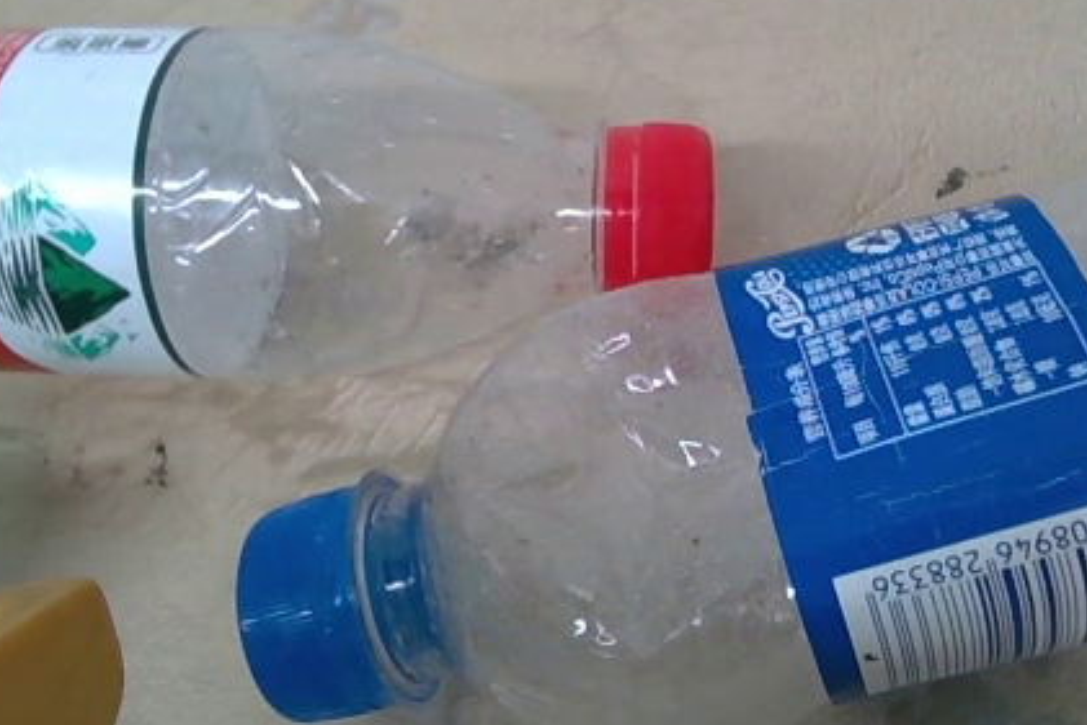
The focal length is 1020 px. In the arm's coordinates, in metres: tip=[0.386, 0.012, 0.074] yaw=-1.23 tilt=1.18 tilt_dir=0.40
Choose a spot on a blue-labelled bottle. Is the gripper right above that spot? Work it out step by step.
Blue-labelled bottle: pixel (830, 478)
Going straight down, the gripper lands at: (654, 712)
Gap right in the picture ≈ 0.022 m
Gap up in the picture ≈ 0.019 m
Picture right, in the arm's axes = (cos(yaw), sin(yaw)) = (cos(-1.23), sin(-1.23)) = (0.334, -0.942)
Picture up, in the arm's axes = (-sin(yaw), cos(yaw)) = (0.942, 0.334)
Move = gap right × picture right + gap up × picture up = 0.022 × (0.334, -0.942) + 0.019 × (0.942, 0.334) = (0.025, -0.014) m
Target = tip + move = (0.386, 0.012) + (0.025, -0.014) = (0.411, -0.002) m
Distance to move = √(0.025² + (-0.014)²) = 0.029 m
Lined up (within 0.02 m)? 0.029 ≥ 0.02, so no
